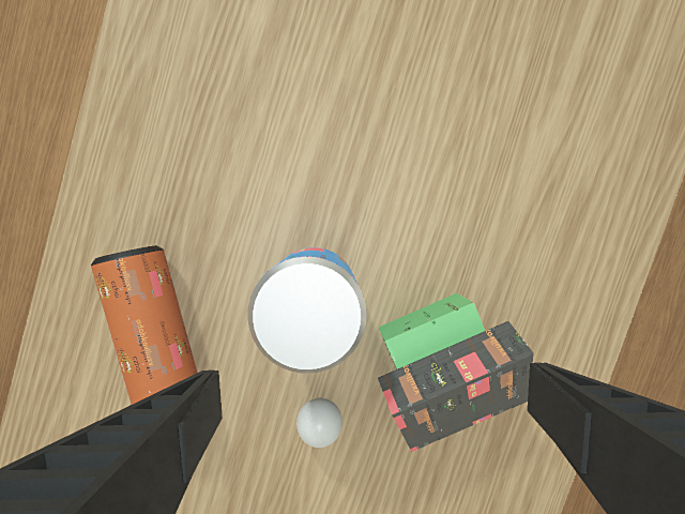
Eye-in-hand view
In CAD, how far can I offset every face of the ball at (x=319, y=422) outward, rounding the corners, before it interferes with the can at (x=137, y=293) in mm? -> 83 millimetres
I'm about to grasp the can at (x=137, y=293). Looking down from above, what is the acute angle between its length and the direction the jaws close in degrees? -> 78°
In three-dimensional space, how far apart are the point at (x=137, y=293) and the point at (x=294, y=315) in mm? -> 137 millimetres
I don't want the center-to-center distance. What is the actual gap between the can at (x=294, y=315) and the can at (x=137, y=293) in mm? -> 74 millimetres
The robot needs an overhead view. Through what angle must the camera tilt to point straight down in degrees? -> 5°
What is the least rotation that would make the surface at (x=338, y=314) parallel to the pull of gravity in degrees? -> 90°
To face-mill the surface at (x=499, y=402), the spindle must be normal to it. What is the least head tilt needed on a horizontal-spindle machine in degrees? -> 52°
